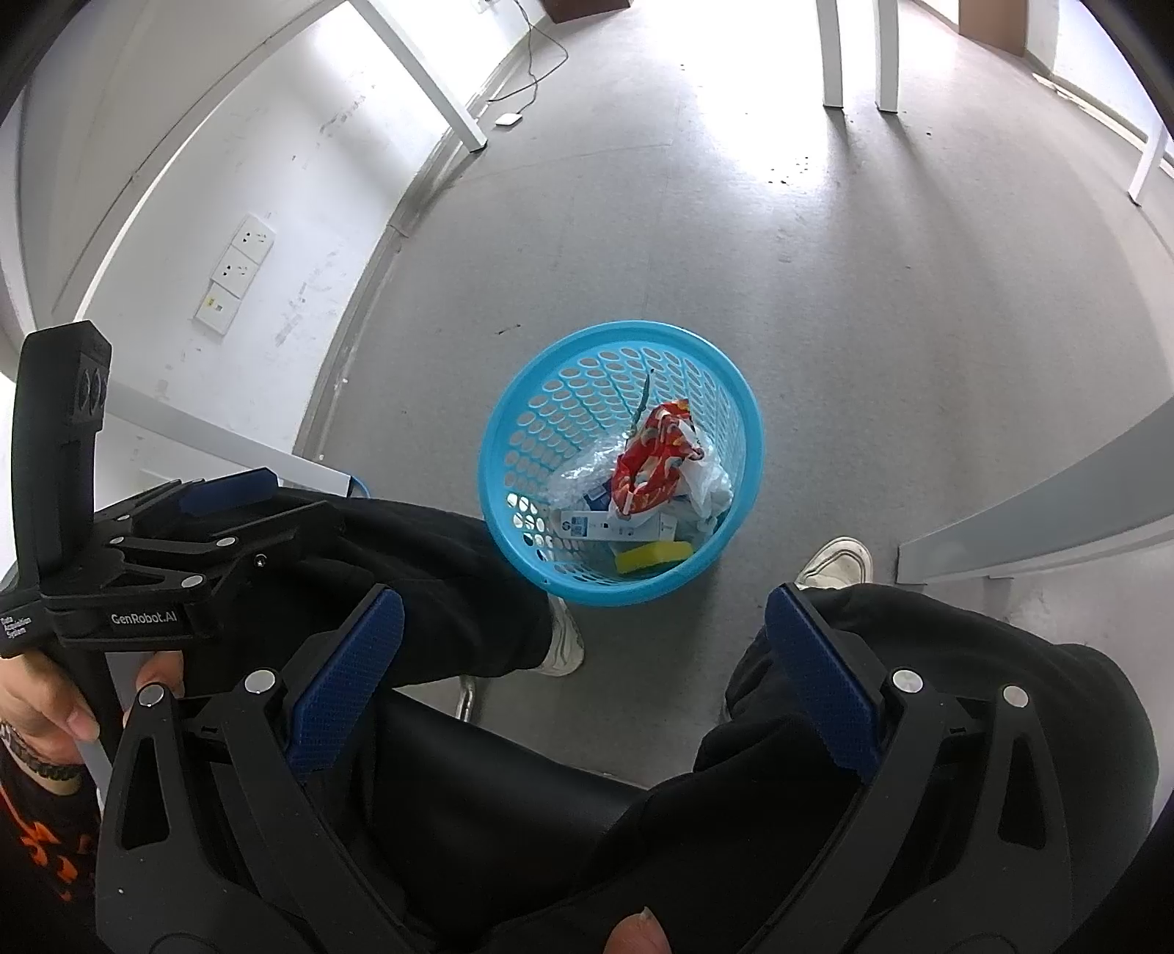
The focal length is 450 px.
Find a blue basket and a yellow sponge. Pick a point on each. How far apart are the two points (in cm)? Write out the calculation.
Blue basket: pixel (580, 392), depth ~ 47.5 cm
Yellow sponge: pixel (666, 551), depth ~ 43.2 cm
Gap across the image ~ 18.3 cm
Depth gap = 47.5 - 43.2 = 4.3 cm
Distance = sqrt(gap across the image**2 + depth gap**2) = sqrt(18.3**2 + 4.3**2) = 18.8 cm
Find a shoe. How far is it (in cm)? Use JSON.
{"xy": [841, 564], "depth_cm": 43.7}
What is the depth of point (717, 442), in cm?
47.1
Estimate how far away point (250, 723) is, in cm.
5.0
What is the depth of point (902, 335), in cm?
52.3
